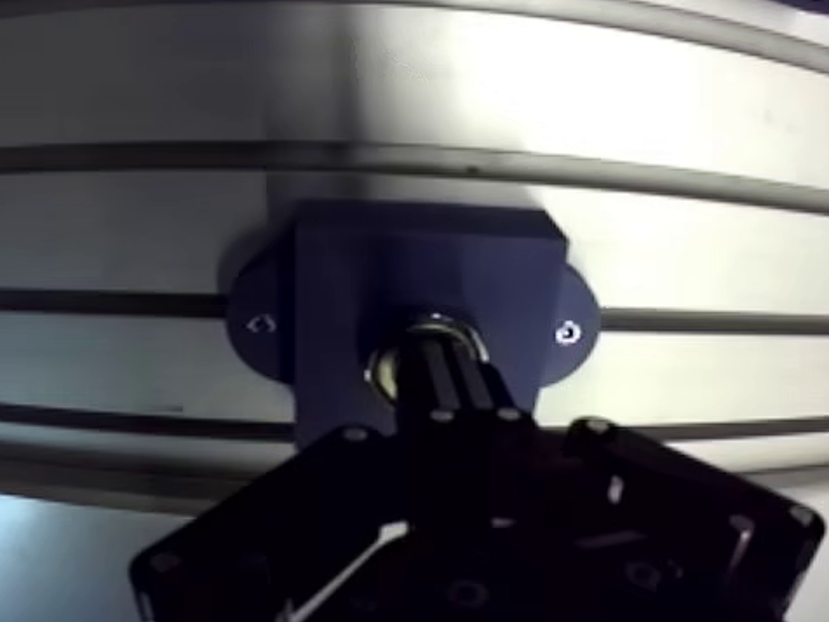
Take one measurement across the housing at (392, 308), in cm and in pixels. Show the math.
True span: about 11.1 cm
Edge pixels: (229, 337), (581, 276)
Span in pixels = sqrt((581 - 229)^2 + (337 - 276)^2) = 357 px
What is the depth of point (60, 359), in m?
0.224
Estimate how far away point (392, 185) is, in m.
0.192
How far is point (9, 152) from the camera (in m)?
0.193
